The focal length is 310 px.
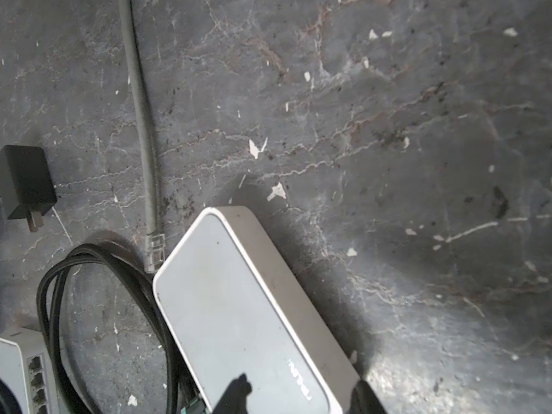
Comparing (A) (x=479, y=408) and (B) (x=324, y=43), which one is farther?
(B) (x=324, y=43)

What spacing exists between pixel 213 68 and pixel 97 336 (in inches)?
8.58

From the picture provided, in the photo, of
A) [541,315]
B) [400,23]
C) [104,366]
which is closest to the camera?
[541,315]

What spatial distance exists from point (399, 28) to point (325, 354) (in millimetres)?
126

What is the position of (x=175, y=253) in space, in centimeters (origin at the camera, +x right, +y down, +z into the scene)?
(-5.1, 2.2, 16.6)

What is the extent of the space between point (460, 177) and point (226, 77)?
123 mm

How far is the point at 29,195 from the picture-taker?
0.27 m

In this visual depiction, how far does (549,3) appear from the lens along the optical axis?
9.4 cm

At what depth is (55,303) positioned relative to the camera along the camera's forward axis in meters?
0.28

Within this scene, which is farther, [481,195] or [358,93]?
[358,93]

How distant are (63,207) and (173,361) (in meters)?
0.17

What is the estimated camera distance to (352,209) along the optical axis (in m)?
0.13

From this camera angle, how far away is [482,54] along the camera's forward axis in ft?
0.34

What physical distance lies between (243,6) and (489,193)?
139 millimetres

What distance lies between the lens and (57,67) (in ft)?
0.88

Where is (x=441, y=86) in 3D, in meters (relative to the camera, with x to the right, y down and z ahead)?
(0.061, -0.041, 0.112)

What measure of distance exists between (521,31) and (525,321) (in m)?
0.09

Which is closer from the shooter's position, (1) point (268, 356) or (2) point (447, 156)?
(2) point (447, 156)

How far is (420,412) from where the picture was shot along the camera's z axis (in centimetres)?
12.3

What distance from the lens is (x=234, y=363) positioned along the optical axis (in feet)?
0.48

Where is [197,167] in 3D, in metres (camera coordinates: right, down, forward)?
(-0.045, -0.021, 0.186)

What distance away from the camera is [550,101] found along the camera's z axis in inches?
3.72

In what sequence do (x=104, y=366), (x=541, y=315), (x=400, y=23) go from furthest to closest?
(x=104, y=366) > (x=400, y=23) > (x=541, y=315)
